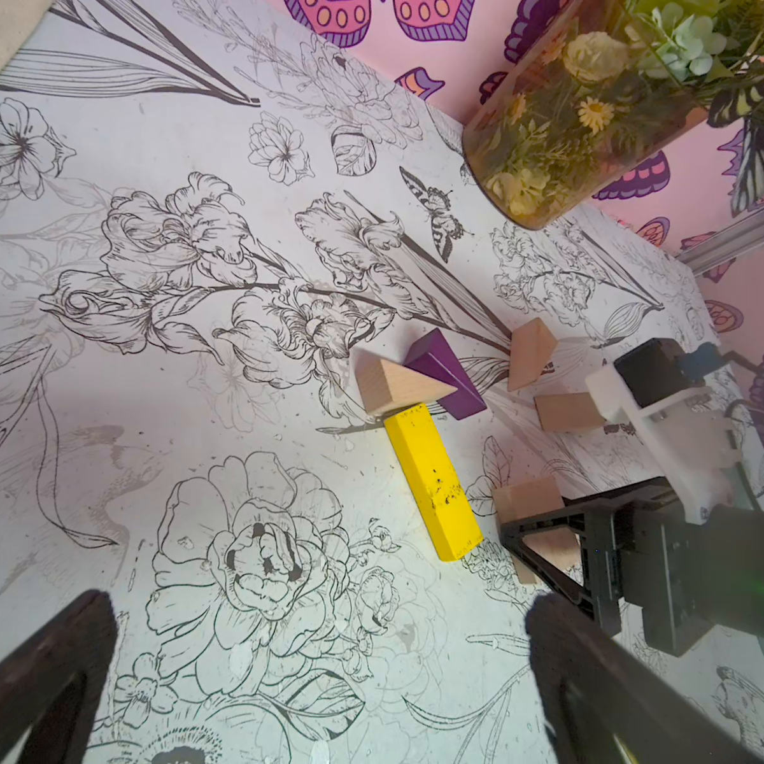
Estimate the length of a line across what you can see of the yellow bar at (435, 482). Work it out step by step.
True span ≈ 3.2 cm
Edge pixels: (412, 493), (455, 474)
Span in pixels = √((455 - 412)² + (493 - 474)²) = 47 px
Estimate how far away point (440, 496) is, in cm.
27.1
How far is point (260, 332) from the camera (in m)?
0.27
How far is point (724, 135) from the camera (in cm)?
57.2
